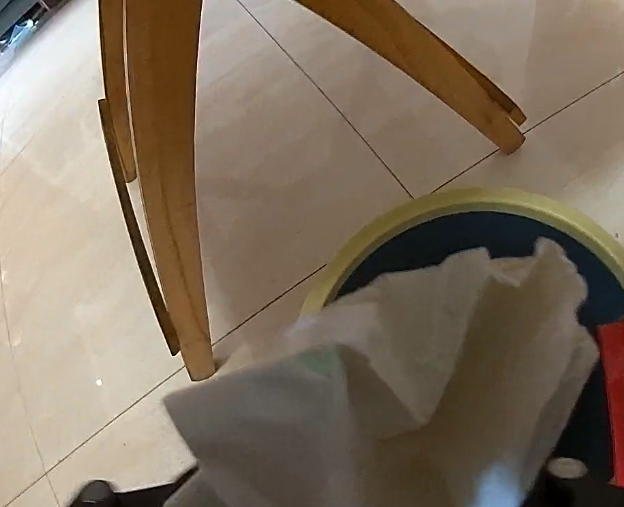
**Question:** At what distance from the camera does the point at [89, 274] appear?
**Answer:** 63.2 centimetres.

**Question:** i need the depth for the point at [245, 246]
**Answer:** 56.0 centimetres.

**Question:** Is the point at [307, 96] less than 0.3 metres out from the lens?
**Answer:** No.

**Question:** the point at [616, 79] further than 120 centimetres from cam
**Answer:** No.

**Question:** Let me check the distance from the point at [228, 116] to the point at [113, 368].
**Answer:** 42.6 centimetres.

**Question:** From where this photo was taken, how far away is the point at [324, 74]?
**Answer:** 62.1 centimetres.

